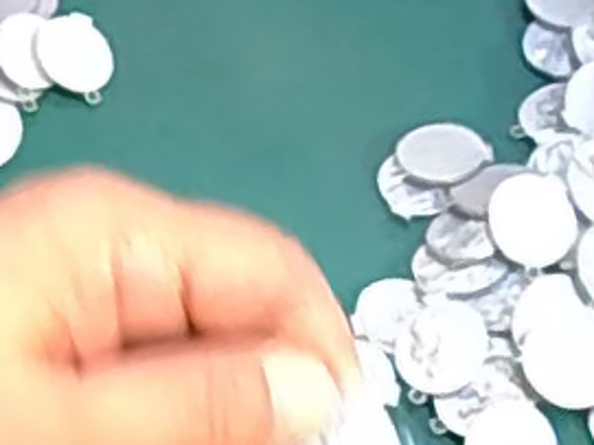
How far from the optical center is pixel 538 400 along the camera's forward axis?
1.022ft

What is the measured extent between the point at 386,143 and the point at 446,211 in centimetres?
2.8

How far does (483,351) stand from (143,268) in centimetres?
12.5

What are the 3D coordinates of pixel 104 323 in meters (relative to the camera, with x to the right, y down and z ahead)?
(-0.034, 0.018, 0.217)

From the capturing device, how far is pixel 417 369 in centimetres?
31.6

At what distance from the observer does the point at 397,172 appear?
346mm

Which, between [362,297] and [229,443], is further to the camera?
[362,297]

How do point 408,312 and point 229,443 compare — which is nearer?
point 229,443

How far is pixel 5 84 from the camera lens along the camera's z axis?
34.6cm

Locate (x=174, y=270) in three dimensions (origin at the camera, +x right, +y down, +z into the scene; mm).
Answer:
(-22, 9, 220)

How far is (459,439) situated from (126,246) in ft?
0.411

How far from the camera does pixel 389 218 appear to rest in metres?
0.341

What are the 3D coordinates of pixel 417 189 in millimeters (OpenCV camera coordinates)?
(33, -9, 343)

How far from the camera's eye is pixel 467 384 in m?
0.313

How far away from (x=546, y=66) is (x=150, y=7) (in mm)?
118

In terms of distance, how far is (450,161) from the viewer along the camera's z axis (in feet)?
1.138

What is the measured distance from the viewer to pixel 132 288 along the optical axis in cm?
21.8

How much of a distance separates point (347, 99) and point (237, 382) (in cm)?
15.4

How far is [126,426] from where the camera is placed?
210 mm

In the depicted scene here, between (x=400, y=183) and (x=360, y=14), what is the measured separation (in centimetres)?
6.2
